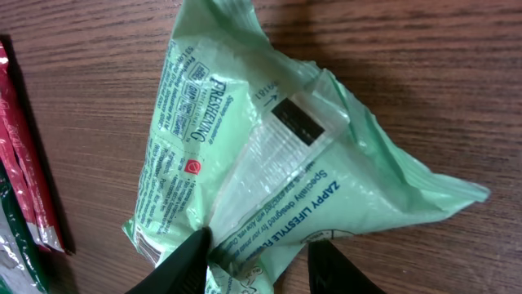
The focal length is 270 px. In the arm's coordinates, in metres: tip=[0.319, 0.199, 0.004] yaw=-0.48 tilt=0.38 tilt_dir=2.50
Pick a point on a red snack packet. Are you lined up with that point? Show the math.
Red snack packet: pixel (28, 180)
Where the gripper would land: (257, 243)
Error right in the image ≈ -0.163 m
Error up in the image ≈ -0.015 m (as if seen from straight overhead; perspective puts the point's pixel above the landing spot)
Image right, in the arm's axes = (cos(yaw), sin(yaw)) = (cos(-0.48), sin(-0.48)) = (0.887, -0.462)
Image up, in the arm's axes = (-sin(yaw), cos(yaw)) = (0.462, 0.887)
Move = error right * image right + error up * image up = -0.163 * (0.887, -0.462) + (-0.015) * (0.462, 0.887) = (-0.152, 0.062) m
Goal = tip + move = (0.319, 0.199) + (-0.152, 0.062) = (0.167, 0.261) m
Distance to move = sqrt((-0.152)^2 + 0.062^2) = 0.164 m
Lined up (within 0.02 m)? 0.164 >= 0.02, so no
